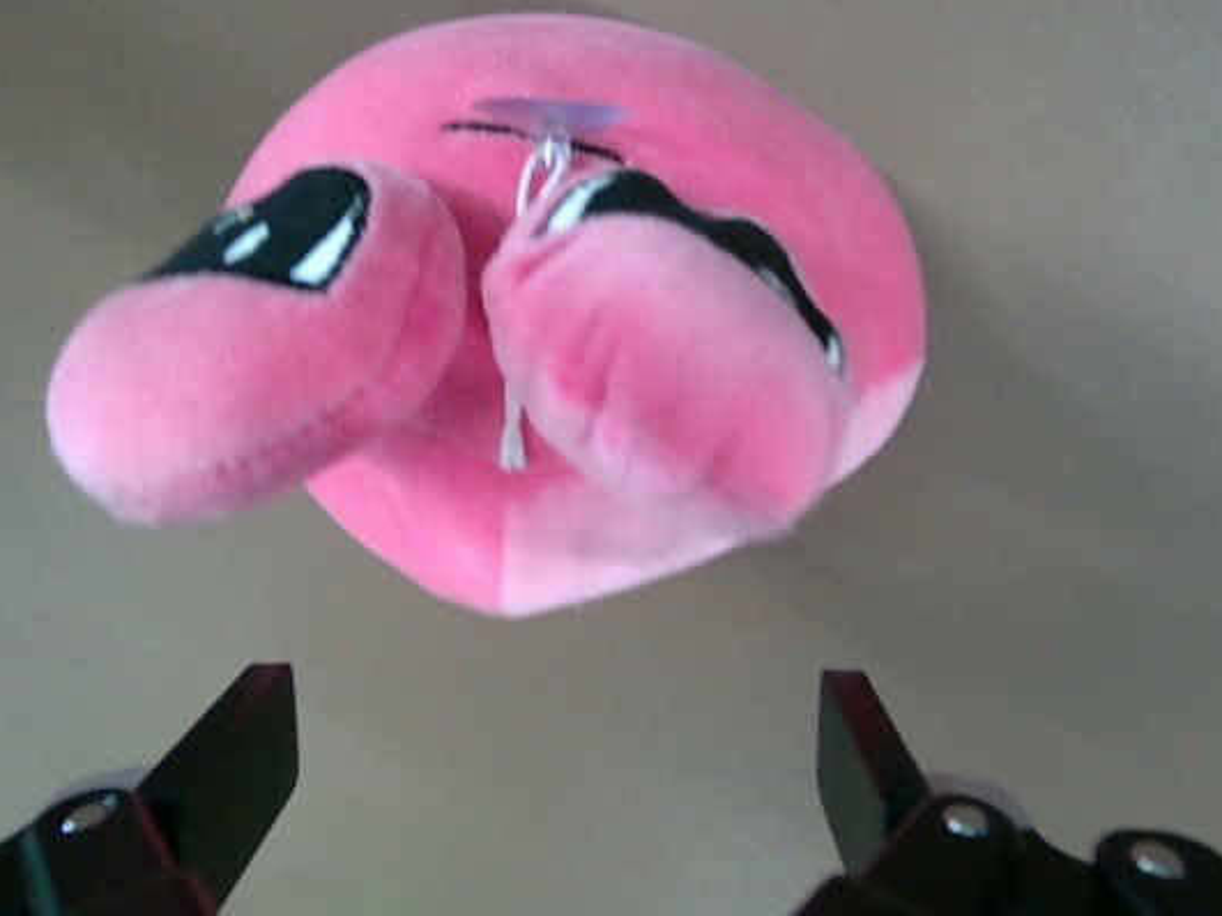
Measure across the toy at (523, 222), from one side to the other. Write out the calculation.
Actual size ≈ 12.4 cm
Edge pixels: (430, 590), (576, 17)
Size in the image = √((576 - 430)² + (590 - 17)²) = 591 px
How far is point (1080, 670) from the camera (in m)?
0.340
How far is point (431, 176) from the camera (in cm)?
15.3
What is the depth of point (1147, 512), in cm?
30.9
